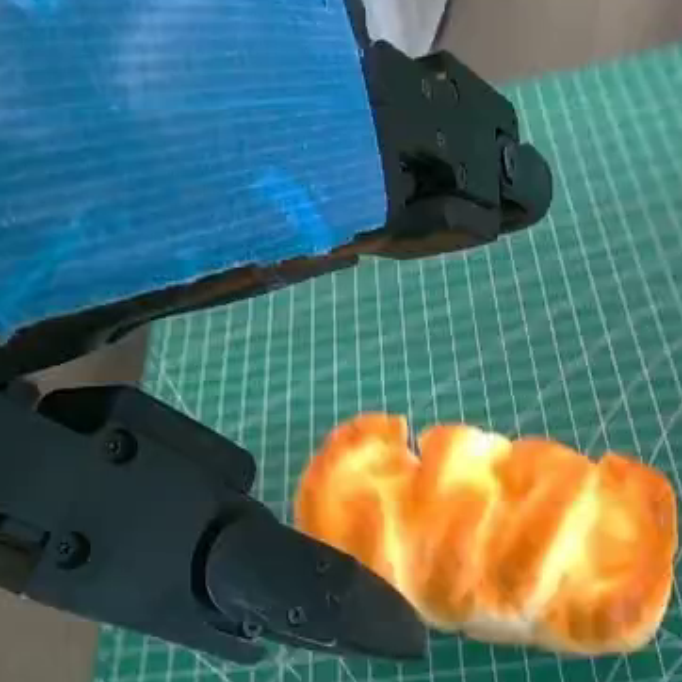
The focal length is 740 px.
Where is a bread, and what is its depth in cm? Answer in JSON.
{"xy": [526, 543], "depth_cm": 19.7}
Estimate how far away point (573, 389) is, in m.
0.274
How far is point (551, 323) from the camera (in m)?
0.294
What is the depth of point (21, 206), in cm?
5.4
